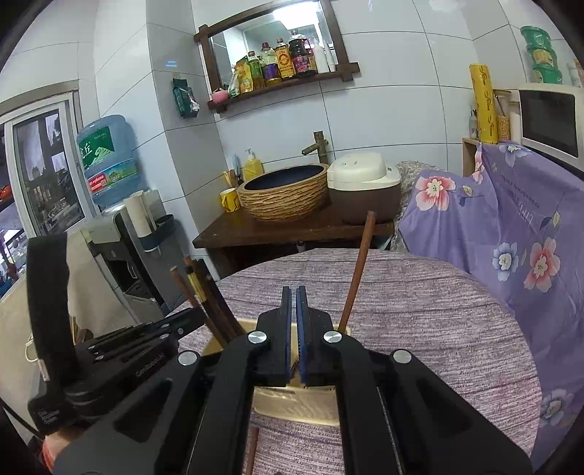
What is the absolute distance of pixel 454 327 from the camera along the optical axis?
0.916ft

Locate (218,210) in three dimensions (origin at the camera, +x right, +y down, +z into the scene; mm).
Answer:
(-375, -128, 1091)

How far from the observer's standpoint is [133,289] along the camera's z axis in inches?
35.15

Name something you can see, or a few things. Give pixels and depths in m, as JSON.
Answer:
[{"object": "bench", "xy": [420, 311], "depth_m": 0.337}]

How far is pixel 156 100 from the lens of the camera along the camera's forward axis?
66.7 centimetres

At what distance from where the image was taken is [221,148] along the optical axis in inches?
44.06

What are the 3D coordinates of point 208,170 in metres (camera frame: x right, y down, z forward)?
(-0.415, -0.319, 1.014)

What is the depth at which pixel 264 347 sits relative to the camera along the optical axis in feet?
0.25

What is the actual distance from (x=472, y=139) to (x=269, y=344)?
1.21m

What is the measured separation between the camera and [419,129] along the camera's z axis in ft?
2.82

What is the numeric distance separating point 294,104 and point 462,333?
1.08 meters

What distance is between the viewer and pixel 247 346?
7.3 centimetres

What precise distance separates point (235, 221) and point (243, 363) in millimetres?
937

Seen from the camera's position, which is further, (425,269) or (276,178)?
(276,178)

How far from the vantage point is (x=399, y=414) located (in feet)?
0.15

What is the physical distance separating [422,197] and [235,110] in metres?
0.97

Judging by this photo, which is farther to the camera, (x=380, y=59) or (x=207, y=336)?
(x=380, y=59)

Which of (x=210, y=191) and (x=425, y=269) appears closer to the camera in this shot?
(x=425, y=269)
